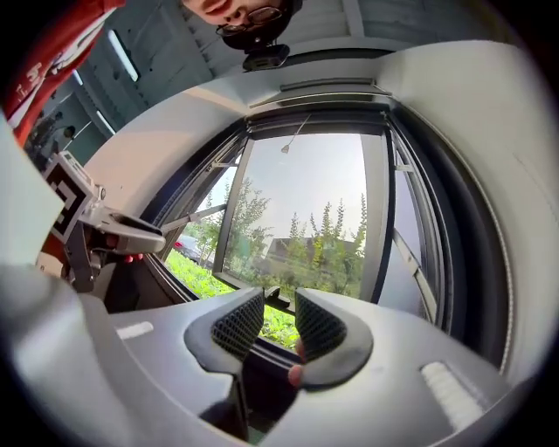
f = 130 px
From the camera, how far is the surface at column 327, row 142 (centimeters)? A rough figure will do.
51 centimeters
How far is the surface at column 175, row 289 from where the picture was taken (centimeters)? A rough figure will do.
18 centimeters
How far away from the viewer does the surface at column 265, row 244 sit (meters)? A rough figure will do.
0.56 meters
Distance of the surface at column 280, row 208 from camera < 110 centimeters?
Yes
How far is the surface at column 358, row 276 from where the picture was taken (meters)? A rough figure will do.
0.40 meters
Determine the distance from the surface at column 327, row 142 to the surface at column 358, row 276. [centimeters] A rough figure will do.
56 centimeters
